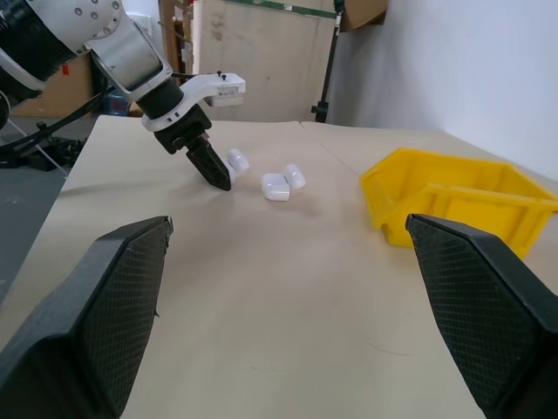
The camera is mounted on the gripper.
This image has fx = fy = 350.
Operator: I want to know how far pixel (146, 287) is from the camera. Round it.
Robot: 8 centimeters
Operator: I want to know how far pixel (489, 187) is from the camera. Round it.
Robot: 46 centimeters
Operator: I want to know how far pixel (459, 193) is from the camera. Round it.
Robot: 32 centimeters
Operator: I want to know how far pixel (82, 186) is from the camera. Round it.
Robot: 42 centimeters
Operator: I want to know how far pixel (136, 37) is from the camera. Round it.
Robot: 32 centimeters
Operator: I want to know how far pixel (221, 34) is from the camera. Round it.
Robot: 93 centimeters
